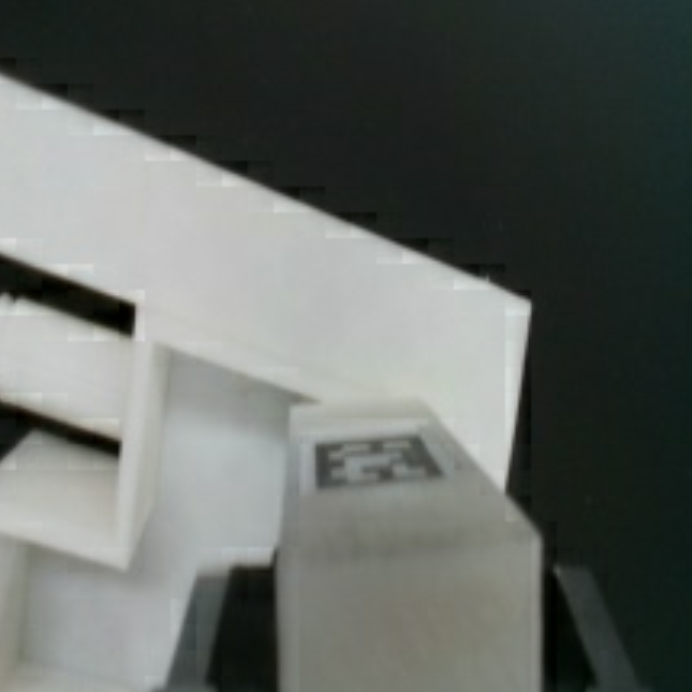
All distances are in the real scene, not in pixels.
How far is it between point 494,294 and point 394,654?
0.067m

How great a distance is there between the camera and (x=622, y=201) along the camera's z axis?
15.6 cm

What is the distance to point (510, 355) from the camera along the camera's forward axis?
128mm

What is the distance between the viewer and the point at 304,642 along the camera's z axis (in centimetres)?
7.4

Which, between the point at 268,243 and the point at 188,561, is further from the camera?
the point at 188,561

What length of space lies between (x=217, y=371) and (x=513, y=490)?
94 mm

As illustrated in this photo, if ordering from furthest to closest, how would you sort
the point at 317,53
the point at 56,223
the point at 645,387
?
the point at 645,387, the point at 317,53, the point at 56,223

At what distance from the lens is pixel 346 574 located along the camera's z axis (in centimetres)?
7.4

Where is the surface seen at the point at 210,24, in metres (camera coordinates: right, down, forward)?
(-0.036, -0.049, 0.137)

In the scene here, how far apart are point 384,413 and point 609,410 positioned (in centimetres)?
8.7

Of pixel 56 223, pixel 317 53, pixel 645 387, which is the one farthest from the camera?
pixel 645 387

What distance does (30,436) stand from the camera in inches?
5.47

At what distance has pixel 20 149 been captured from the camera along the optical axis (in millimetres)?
111

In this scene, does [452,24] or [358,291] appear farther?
[452,24]

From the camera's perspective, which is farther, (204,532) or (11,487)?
(204,532)

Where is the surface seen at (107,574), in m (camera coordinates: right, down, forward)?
(-0.067, 0.036, 0.146)

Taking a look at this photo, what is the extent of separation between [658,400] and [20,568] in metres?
0.193

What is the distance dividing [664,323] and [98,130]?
0.166 m

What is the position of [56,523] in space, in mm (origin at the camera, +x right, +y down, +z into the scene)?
(-66, 23, 118)

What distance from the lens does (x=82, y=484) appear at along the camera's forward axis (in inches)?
5.15

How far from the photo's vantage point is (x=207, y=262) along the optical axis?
0.384 ft

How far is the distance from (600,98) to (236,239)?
112mm

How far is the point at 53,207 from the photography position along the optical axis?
0.113 metres
